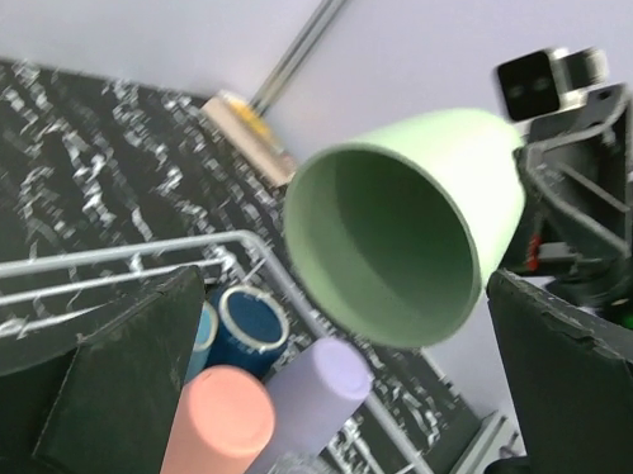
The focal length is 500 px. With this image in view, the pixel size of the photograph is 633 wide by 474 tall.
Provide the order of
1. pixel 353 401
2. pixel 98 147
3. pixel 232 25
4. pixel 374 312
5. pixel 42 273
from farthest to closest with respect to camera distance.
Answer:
pixel 232 25 > pixel 98 147 > pixel 42 273 > pixel 353 401 > pixel 374 312

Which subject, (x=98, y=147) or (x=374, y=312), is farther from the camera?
(x=98, y=147)

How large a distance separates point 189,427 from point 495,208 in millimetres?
220

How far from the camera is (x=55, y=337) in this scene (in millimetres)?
95

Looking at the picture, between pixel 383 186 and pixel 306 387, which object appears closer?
pixel 383 186

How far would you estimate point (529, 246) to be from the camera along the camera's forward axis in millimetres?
257

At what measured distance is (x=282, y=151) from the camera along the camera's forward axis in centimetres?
91.0

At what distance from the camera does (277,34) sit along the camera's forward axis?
2.972 ft

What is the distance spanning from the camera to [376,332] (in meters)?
0.186

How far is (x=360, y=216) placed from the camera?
0.208m

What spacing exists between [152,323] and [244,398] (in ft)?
0.731

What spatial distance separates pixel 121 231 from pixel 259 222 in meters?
0.228

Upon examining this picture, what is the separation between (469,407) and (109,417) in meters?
0.763

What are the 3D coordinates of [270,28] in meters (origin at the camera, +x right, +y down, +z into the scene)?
(-0.081, -0.376, 0.884)

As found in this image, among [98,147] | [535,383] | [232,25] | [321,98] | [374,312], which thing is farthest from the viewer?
[321,98]

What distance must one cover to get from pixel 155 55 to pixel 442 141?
29.05 inches

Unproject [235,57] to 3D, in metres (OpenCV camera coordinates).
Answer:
(-0.146, -0.325, 0.894)

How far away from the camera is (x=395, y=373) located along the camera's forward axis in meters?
0.707

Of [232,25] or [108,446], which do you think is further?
[232,25]

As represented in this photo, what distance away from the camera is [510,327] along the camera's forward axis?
129mm

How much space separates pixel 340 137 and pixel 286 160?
0.376 feet

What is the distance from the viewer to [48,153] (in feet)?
1.926

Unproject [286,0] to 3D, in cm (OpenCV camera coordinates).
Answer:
(-5.3, -41.3, 85.2)
